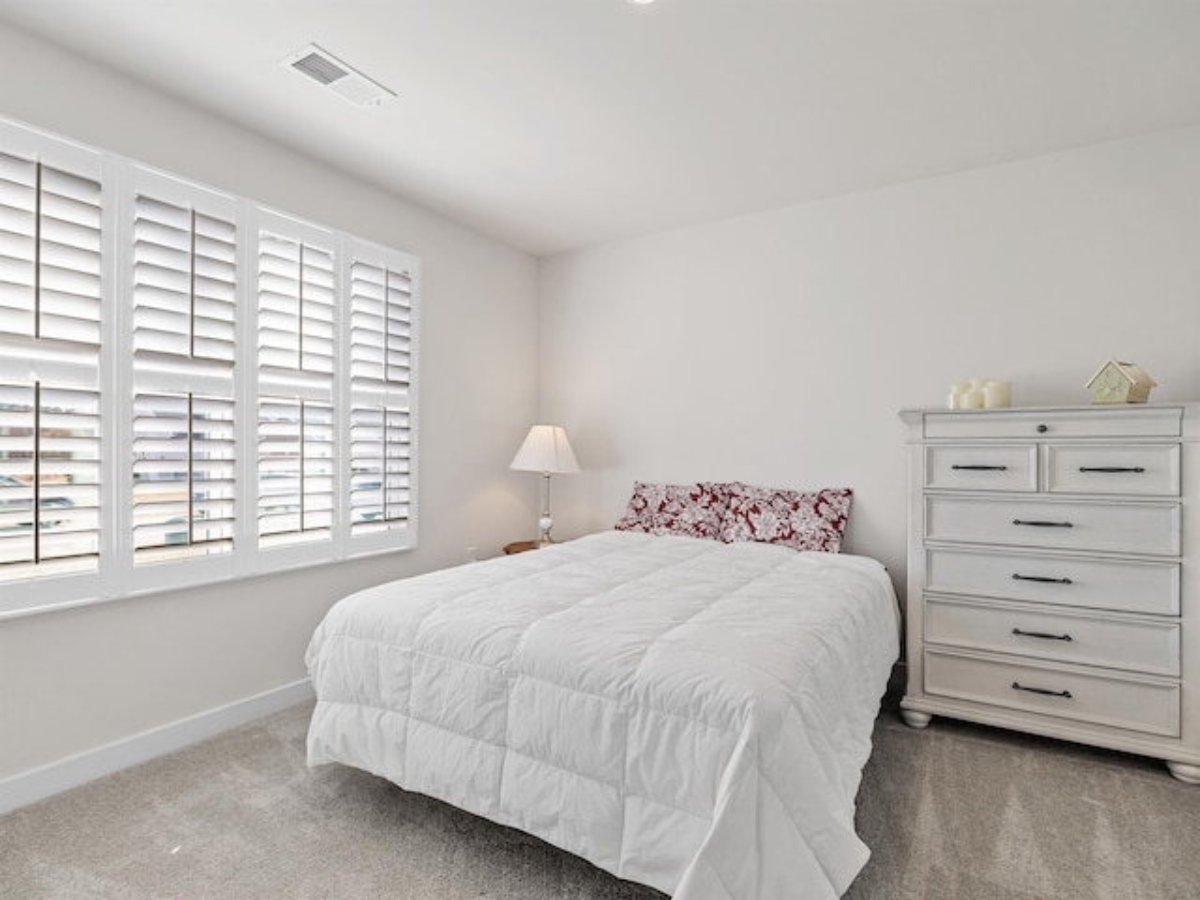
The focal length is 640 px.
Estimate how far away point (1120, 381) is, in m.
2.525
